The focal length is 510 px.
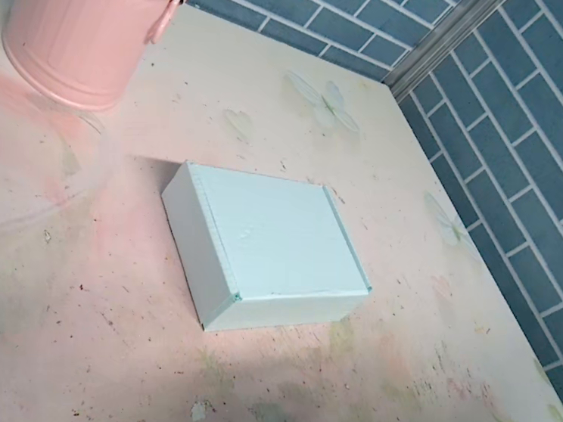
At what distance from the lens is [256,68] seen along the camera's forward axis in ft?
1.99

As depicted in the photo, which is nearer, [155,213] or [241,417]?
[241,417]

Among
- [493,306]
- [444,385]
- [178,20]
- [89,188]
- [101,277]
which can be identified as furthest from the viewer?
[493,306]

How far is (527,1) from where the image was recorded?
80.2 centimetres

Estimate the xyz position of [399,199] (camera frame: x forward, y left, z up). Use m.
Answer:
(0.669, -0.147, 0.008)

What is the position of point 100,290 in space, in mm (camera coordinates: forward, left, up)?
(308, 115, -48)

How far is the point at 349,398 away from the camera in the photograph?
1.328 feet

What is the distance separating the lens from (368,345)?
1.503 ft

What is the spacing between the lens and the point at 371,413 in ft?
1.35

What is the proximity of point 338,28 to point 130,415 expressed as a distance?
2.066ft

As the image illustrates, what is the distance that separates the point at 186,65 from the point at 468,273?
433 millimetres

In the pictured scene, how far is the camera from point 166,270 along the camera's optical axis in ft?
1.16

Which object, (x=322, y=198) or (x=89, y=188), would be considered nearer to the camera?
(x=89, y=188)

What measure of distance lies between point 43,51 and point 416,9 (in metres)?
0.61

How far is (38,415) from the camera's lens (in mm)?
242

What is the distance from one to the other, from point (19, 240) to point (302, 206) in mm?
224

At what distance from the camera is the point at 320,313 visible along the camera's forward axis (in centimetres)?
41.9

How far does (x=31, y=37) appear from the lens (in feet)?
1.15

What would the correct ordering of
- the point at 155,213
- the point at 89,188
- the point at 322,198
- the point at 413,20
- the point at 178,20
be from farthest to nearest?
the point at 413,20, the point at 178,20, the point at 322,198, the point at 155,213, the point at 89,188

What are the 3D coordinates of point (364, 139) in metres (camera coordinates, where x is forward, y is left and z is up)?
(0.694, -0.105, 0.081)

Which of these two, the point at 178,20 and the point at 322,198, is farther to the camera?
the point at 178,20

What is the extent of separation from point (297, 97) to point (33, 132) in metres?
0.35

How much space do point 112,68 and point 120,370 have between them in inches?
7.96
